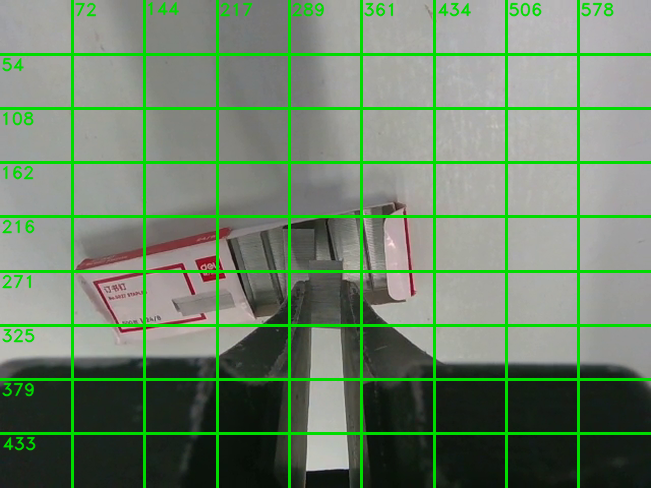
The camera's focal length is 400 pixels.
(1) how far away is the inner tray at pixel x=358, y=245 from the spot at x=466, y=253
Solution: 4.3 centimetres
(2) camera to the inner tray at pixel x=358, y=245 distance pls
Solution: 16.1 centimetres
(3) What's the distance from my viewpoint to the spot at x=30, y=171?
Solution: 15.8 centimetres
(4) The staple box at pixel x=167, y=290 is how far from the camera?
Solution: 16.2 centimetres
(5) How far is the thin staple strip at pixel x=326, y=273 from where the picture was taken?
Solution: 14.9 centimetres
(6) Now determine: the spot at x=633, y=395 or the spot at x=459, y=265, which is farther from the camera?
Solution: the spot at x=459, y=265
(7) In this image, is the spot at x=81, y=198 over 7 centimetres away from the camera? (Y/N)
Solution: Y
